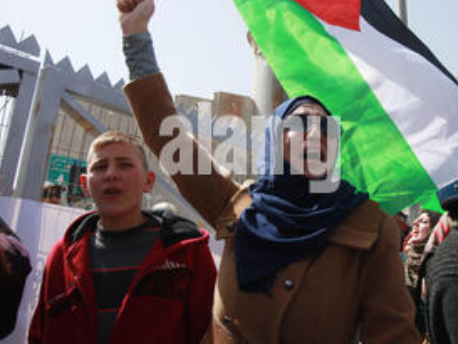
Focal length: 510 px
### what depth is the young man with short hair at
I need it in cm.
131 centimeters

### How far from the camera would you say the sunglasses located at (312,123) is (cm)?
131 centimeters

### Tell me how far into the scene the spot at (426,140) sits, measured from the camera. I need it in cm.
166 centimeters

